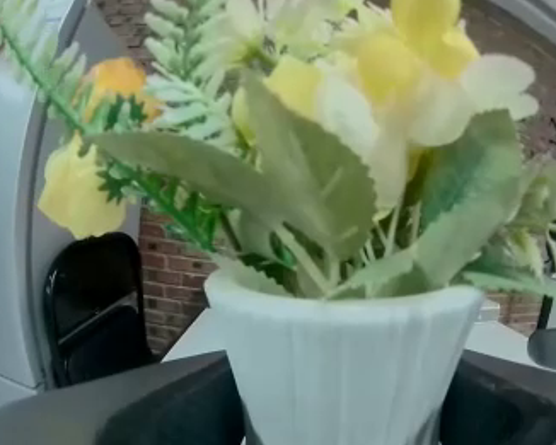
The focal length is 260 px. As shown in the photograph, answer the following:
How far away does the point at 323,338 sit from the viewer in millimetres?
46

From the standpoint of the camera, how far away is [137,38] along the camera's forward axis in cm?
96.2

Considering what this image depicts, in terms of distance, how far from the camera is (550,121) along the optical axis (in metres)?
0.953

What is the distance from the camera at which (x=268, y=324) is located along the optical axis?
0.163ft

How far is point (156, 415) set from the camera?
47 mm

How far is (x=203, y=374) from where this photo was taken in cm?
6.4

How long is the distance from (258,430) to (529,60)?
200.7cm

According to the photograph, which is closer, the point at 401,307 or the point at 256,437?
the point at 401,307

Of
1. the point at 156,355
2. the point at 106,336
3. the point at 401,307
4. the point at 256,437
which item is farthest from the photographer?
the point at 156,355

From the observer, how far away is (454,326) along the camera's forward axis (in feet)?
0.146

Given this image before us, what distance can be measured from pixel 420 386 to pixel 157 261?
3.563 ft

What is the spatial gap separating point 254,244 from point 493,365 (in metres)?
0.074

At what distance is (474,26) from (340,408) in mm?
1757

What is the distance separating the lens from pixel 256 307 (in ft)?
0.166

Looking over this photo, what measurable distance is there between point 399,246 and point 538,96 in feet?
6.144

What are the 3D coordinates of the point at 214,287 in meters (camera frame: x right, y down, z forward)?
(-0.015, 0.015, 0.060)

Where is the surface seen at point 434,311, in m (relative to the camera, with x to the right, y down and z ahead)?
(0.030, 0.018, 0.042)

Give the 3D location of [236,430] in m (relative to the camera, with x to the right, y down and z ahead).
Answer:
(-0.016, 0.066, 0.070)

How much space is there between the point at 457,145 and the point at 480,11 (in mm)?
1838

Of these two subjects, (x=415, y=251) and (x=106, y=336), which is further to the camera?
(x=106, y=336)

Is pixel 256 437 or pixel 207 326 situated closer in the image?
pixel 256 437

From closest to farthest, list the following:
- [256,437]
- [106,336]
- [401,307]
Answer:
[401,307]
[256,437]
[106,336]

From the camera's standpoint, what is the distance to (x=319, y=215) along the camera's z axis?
0.177 ft
